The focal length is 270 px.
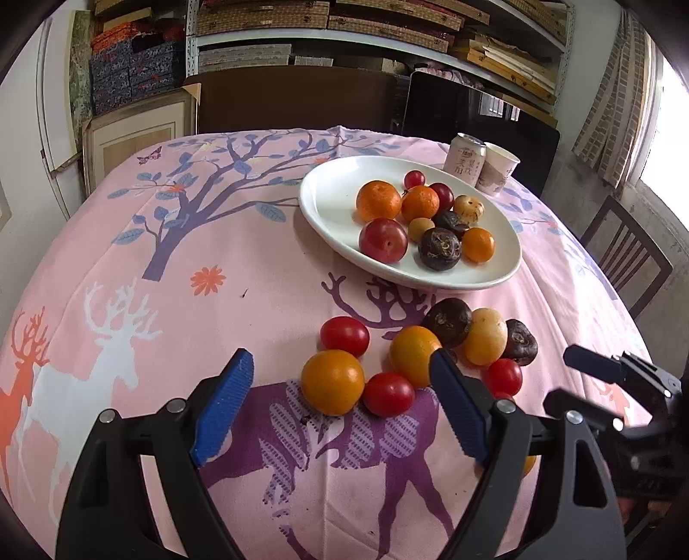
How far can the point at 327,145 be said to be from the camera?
42.9 centimetres

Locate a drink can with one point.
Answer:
(464, 159)

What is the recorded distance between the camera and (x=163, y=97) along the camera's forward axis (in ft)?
2.26

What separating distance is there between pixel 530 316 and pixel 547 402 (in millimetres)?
152

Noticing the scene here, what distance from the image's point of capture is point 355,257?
196 millimetres

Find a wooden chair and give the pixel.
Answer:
(624,254)

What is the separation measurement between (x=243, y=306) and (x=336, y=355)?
0.296 feet

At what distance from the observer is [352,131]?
0.52m

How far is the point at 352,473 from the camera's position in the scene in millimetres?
126

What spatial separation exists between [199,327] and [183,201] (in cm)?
19.8

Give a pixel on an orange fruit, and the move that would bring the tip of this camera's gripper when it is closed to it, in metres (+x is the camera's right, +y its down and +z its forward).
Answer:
[333,381], offset (-0.004, 0.017, 0.003)

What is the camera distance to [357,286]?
0.725ft

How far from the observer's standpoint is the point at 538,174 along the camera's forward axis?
3.594ft

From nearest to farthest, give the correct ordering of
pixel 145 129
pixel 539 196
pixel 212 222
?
pixel 212 222 → pixel 145 129 → pixel 539 196

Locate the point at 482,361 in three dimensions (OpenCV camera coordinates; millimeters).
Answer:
(103, 56, 167)

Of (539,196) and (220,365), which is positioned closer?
(220,365)

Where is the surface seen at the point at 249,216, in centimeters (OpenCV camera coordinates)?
(-9.9, -7.4, 26.9)

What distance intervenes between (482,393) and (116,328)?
0.809ft

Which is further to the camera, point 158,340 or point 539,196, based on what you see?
point 539,196

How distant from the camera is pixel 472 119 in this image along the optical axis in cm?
90.1

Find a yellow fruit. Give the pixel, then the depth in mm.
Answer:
[484, 336], 163 mm

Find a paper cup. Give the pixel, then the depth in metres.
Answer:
(497, 175), 0.372 metres

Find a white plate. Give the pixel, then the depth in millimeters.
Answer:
(327,193), 294 millimeters
